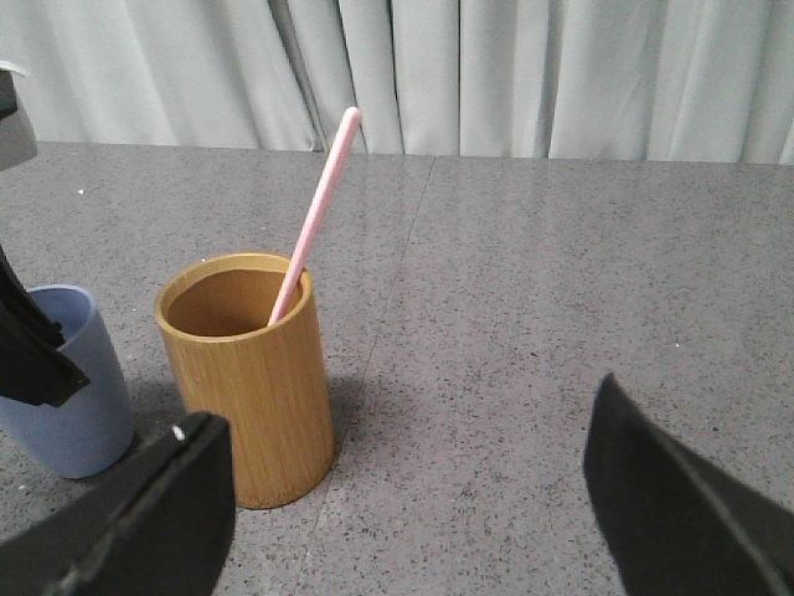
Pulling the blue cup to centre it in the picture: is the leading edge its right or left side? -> right
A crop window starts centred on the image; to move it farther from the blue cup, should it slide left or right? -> right
